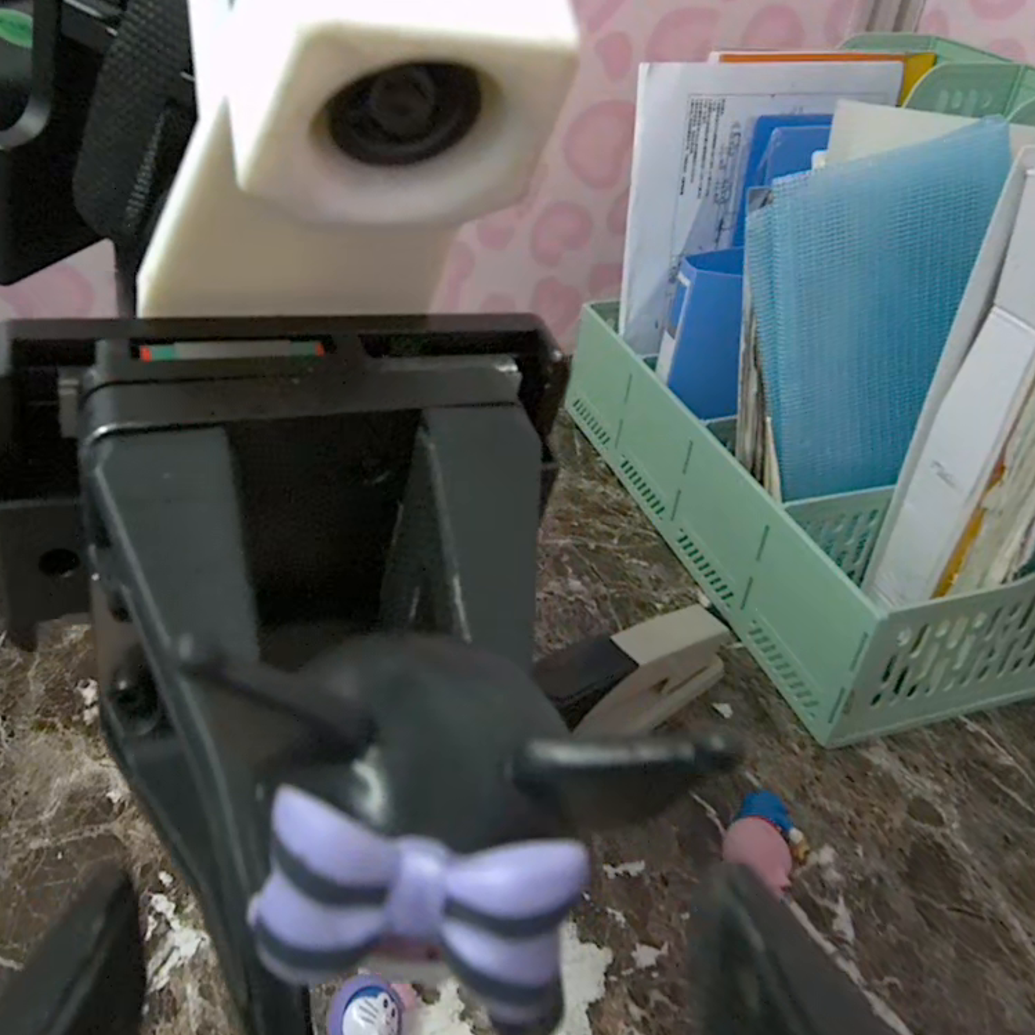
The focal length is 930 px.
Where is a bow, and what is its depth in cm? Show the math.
Pixel: (357, 890)
Edge pixels: (266, 880), (555, 936)
Size in the image = √((555 − 266)² + (936 − 880)²) = 294 px
Actual size ≈ 2.7 cm
Depth = focal length × actual size / size in the image = 930 × 2.7 / 294 = 8.5 cm
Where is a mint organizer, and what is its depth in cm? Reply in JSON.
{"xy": [872, 672], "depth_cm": 46.8}
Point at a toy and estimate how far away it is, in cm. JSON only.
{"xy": [365, 1023], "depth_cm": 34.2}
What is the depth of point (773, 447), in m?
0.538
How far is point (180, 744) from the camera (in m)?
0.116
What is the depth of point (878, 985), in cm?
39.5
